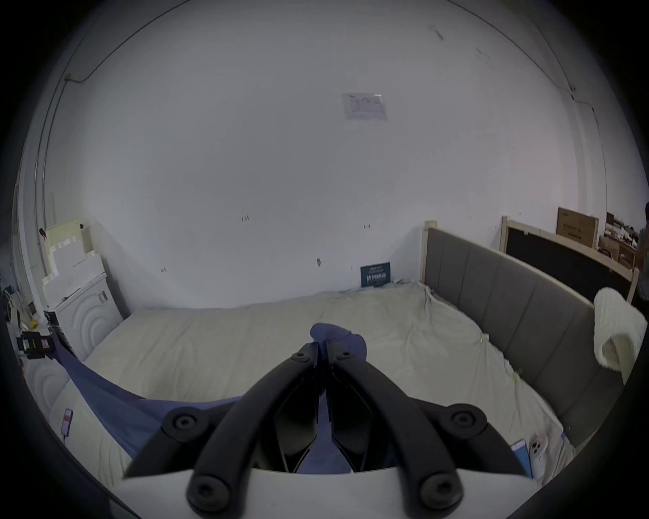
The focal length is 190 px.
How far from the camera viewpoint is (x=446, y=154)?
2.866 ft

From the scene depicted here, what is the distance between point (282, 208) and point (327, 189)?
0.238 metres

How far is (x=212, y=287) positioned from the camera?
100.0 centimetres

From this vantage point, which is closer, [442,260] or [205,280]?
[442,260]

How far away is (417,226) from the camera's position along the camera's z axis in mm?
1003

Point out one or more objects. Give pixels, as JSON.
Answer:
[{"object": "grey padded headboard", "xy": [509, 298]}]

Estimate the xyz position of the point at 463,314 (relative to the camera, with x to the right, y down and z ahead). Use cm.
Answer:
(53.2, 21.0, 59.2)

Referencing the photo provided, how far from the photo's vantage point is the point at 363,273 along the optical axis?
1.060 meters

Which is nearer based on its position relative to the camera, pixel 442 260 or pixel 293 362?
pixel 293 362

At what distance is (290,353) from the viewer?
0.636 m

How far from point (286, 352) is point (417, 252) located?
0.888m

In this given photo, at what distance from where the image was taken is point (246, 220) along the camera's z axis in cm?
90.8

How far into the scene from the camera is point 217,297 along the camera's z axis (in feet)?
3.356

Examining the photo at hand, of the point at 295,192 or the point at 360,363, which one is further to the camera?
the point at 295,192

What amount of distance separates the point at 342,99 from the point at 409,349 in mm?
1141

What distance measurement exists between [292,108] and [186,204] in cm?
74.3

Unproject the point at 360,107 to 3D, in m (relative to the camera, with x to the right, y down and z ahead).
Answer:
(0.181, -0.774, 0.768)

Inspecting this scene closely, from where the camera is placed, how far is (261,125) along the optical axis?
757mm
